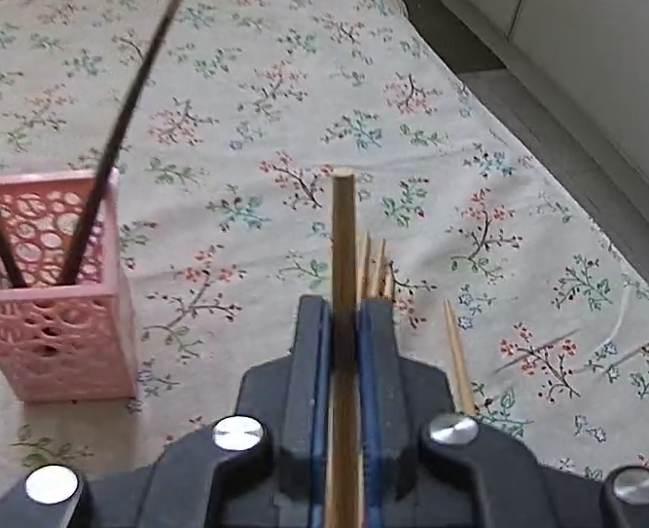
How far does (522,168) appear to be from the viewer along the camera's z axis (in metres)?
0.46

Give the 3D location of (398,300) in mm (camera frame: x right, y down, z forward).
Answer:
(45, 23, 363)

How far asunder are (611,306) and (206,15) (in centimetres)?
44.7

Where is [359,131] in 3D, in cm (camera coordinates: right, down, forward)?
(2.8, -10.5, 46.7)

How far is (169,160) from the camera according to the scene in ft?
1.37

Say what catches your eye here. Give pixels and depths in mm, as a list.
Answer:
- table [271,57]: 513 mm
- basket [47,301]: 225 mm

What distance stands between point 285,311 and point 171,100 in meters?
0.21

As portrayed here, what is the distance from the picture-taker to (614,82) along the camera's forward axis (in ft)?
2.75

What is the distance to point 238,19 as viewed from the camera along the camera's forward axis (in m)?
0.55

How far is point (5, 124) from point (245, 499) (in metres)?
0.44

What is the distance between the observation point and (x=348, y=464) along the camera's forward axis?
125 millimetres

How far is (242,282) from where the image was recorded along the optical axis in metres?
0.36

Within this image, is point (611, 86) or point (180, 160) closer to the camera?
point (180, 160)

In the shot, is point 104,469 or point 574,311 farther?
point 574,311

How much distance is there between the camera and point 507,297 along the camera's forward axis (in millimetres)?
373

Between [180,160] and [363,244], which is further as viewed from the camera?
[180,160]

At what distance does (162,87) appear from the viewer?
0.47 metres

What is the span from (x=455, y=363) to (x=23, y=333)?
23.2cm
